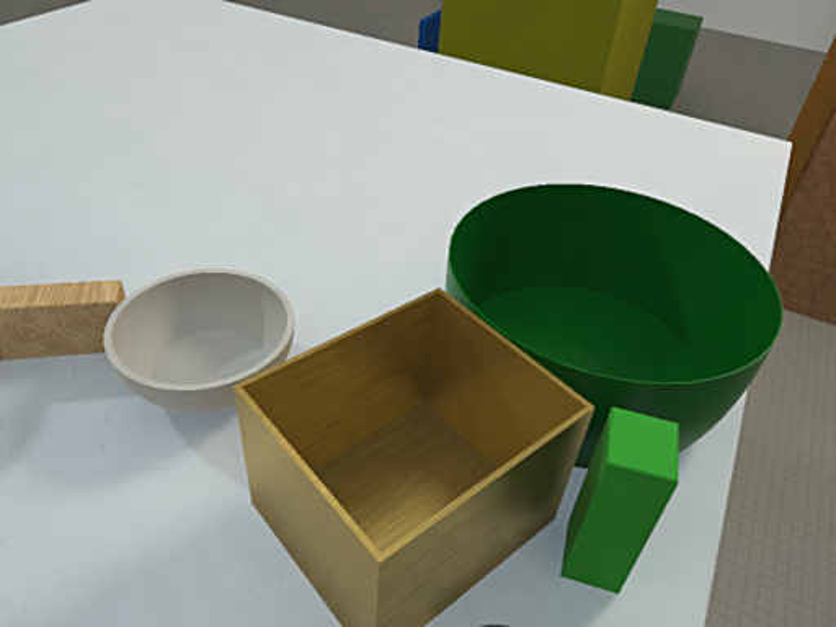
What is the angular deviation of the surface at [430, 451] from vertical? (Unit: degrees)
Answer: approx. 90°
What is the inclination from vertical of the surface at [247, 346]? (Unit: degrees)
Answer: approx. 89°
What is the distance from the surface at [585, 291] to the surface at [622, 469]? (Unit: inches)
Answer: approx. 9.8 inches
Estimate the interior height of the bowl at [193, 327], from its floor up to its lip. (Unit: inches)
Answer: approx. 1.4 inches
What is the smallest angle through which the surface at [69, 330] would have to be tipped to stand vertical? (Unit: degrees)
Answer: approx. 0°
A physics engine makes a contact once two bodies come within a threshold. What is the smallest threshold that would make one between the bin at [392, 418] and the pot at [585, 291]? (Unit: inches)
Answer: approx. 0.2 inches
